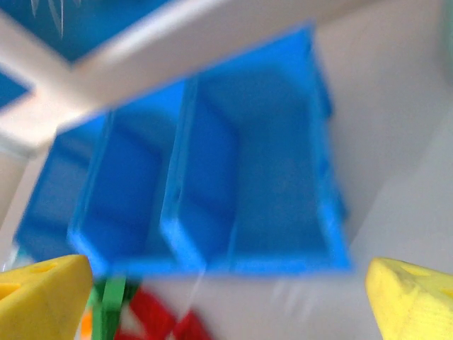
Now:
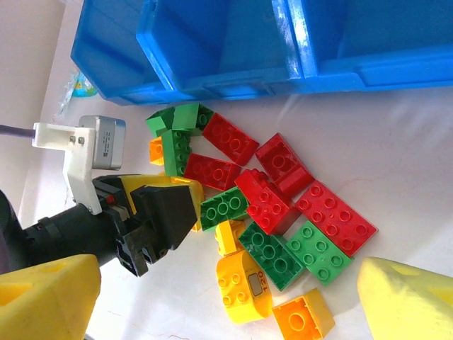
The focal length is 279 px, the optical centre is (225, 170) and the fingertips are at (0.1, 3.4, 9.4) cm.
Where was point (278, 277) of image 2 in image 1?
out of view
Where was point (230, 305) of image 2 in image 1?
out of view
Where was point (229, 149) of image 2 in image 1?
[150, 325]
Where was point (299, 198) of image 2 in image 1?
out of view
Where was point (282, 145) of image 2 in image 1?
[194, 323]
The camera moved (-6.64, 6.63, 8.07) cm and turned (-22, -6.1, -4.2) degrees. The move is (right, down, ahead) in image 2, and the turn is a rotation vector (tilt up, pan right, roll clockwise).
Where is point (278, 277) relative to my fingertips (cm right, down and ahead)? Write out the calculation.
Same point in image 1: out of view, so can't triangulate
Depth by eye ~ 25.6 cm
Right of the camera = (x - centre x) * depth / focal length = (278 - 225) * 25.6 / 279 = 4.9 cm
Down from the camera = (y - centre y) * depth / focal length = (277 - 170) * 25.6 / 279 = 9.8 cm
From the fingertips = (right, down, depth) - fingertips = (4.9, 9.8, 25.6) - (0.1, 3.4, 9.4) = (4.8, 6.4, 16.2) cm
Would the fingertips close on that exact spot? no
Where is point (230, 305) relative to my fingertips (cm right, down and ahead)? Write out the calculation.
Same point in image 1: out of view, so can't triangulate
Depth by eye ~ 25.1 cm
Right of the camera ~ 0.5 cm
Down from the camera ~ 12.3 cm
From the fingertips = (right, down, depth) - fingertips = (0.5, 12.3, 25.1) - (0.1, 3.4, 9.4) = (0.4, 8.9, 15.7) cm
Would the fingertips close on that exact spot? no
